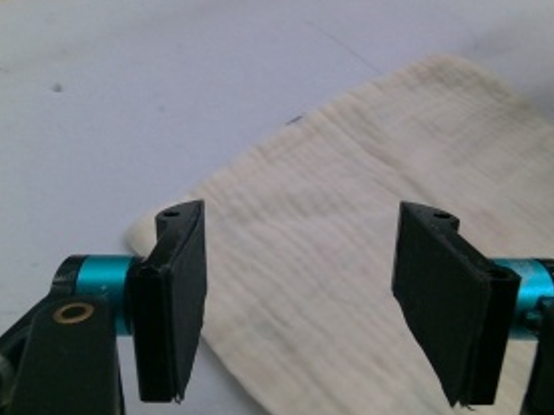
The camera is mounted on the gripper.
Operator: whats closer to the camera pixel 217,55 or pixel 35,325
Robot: Pixel 35,325
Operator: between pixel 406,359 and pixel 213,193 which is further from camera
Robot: Pixel 213,193
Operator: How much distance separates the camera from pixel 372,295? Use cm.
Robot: 20.6 cm
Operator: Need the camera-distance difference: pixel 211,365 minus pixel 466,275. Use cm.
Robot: 9.5 cm
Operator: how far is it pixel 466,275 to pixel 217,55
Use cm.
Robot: 25.1 cm
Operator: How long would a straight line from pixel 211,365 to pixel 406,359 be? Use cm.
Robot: 8.5 cm
